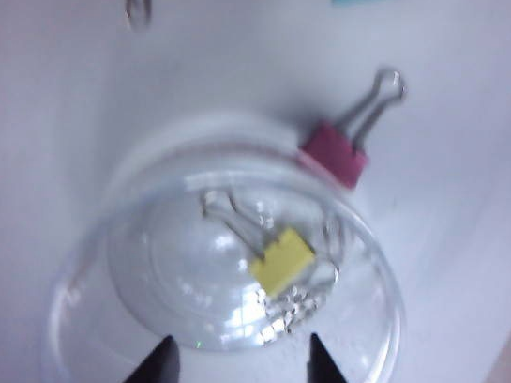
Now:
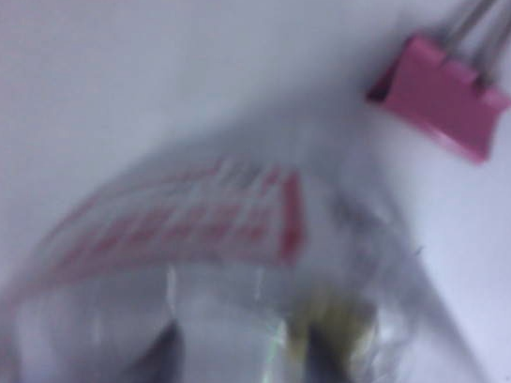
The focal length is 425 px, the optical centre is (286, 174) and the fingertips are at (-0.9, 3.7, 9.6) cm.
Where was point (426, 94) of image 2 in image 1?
[327, 152]
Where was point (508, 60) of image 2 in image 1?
[368, 141]
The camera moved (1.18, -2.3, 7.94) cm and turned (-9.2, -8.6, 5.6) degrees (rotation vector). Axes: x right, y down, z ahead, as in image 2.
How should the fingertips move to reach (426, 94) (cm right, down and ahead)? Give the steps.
Same point in image 1: (327, 152)
Lens distortion: small
Corrected for the turn = (327, 152) rotated by (9.2, 8.6, -5.6) degrees = (389, 73)
Shift in x = 389 - 426 = -37 px
Pixels from centre = 389 - 286 = 103 px
Depth = (focal length · move right - pixels from centre · move ahead) / shift = (425 · 1.18 - 103 · 7.94) / (-37) = (501.5 - 817.82) / (-37) = -316.32 / (-37) = 8.5 cm
Right of the camera = (x - centre x) · depth / focal length = (426 - 286) · 8.5 / 425 = 2.8 cm
Down from the camera = (y - centre y) · depth / focal length = (94 - 174) · 8.5 / 425 = -1.6 cm
Offset = (right, down, depth) - fingertips = (2.8, -1.6, 8.5) - (-0.9, 3.7, 9.6) = (3.7, -5.3, -1.1) cm
Between the fingers? no
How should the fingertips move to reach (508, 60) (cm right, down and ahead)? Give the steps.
Same point in image 1: (368, 141)
Lens distortion: small
Corrected for the turn = (368, 141) rotated by (9.2, 8.6, -5.6) degrees = (433, 56)
Shift in x = 433 - 508 = -75 px
Pixels from centre = 433 - 286 = 147 px
Depth = (focal length · move right - pixels from centre · move ahead) / shift = (425 · 1.18 - 147 · 7.94) / (-75) = (501.5 - 1167.18) / (-75) = -665.68 / (-75) = 8.9 cm
Right of the camera = (x - centre x) · depth / focal length = (508 - 286) · 8.9 / 425 = 4.6 cm
Down from the camera = (y - centre y) · depth / focal length = (60 - 174) · 8.9 / 425 = -2.4 cm
Offset = (right, down, depth) - fingertips = (4.6, -2.4, 8.9) - (-0.9, 3.7, 9.6) = (5.5, -6.1, -0.7) cm
Between the fingers? no
